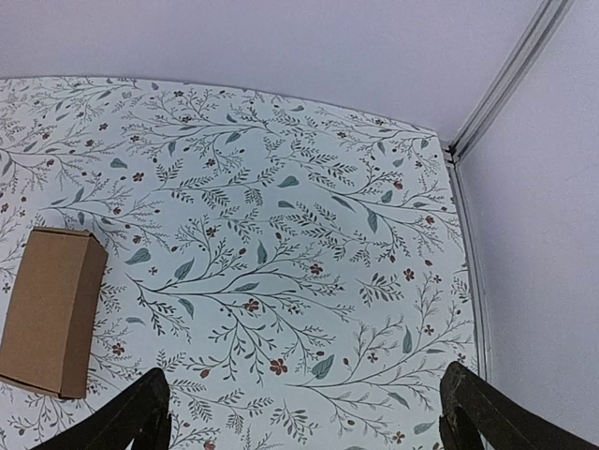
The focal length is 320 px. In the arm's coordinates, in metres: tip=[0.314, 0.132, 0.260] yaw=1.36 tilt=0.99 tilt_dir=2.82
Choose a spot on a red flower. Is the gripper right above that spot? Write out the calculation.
Red flower: at (277, 366)
Going straight down, the gripper lands at: (263, 396)
Error right in the image ~ 0.014 m
Error up in the image ~ 0.035 m
Image right, in the arm's axes = (cos(yaw), sin(yaw)) = (cos(1.36), sin(1.36)) = (0.209, 0.978)
Image up, in the arm's axes = (-sin(yaw), cos(yaw)) = (-0.978, 0.209)
Move = error right * image right + error up * image up = 0.014 * (0.209, 0.978) + 0.035 * (-0.978, 0.209) = (-0.031, 0.021) m
Target = tip + move = (0.314, 0.132) + (-0.031, 0.021) = (0.283, 0.153) m
Distance to move = sqrt((-0.031)**2 + 0.021**2) = 0.037 m
Lined up (within 0.02 m)? 0.037 >= 0.02, so no
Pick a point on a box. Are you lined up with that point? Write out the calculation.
Box: at (49, 327)
Going straight down, the gripper lands at: (263, 396)
Error right in the image ~ -0.228 m
Error up in the image ~ 0.036 m
Image right, in the arm's axes = (cos(yaw), sin(yaw)) = (cos(1.36), sin(1.36)) = (0.209, 0.978)
Image up, in the arm's axes = (-sin(yaw), cos(yaw)) = (-0.978, 0.209)
Move = error right * image right + error up * image up = -0.228 * (0.209, 0.978) + 0.036 * (-0.978, 0.209) = (-0.083, -0.215) m
Target = tip + move = (0.314, 0.132) + (-0.083, -0.215) = (0.231, -0.083) m
Distance to move = sqrt((-0.083)**2 + (-0.215)**2) = 0.230 m
Lined up (within 0.02 m)? 0.230 >= 0.02, so no
